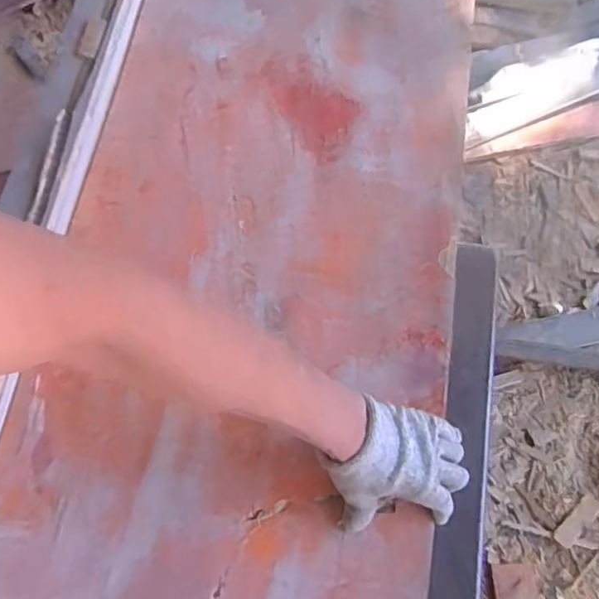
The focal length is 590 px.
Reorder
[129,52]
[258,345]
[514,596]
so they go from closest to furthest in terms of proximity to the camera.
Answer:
[258,345], [514,596], [129,52]

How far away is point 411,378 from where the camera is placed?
2.043 ft

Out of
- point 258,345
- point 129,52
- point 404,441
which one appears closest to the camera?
point 258,345

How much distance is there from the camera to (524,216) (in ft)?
4.878

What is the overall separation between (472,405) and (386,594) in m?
0.219

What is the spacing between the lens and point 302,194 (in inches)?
29.17

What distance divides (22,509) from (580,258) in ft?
4.369

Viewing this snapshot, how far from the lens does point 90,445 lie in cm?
61.2

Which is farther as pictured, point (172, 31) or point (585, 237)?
point (585, 237)

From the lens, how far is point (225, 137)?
77.9 cm

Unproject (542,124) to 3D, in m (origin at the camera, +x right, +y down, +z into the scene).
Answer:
(0.644, -0.459, 1.572)

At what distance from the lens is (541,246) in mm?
1447

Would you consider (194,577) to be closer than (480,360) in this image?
Yes

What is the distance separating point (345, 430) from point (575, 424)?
37.6 centimetres

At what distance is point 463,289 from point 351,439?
0.938 ft

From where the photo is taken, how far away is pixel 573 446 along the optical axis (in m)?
0.683

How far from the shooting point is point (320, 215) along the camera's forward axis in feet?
2.392

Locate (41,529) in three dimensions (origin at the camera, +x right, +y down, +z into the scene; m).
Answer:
(-0.256, 0.230, 0.584)

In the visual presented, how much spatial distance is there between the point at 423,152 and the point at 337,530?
0.467 meters

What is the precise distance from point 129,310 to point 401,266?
44.1 centimetres

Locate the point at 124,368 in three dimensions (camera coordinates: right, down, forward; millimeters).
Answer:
(-98, 40, 338)

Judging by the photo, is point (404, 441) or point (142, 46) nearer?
point (404, 441)

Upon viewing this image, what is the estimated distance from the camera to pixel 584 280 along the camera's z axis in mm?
1414
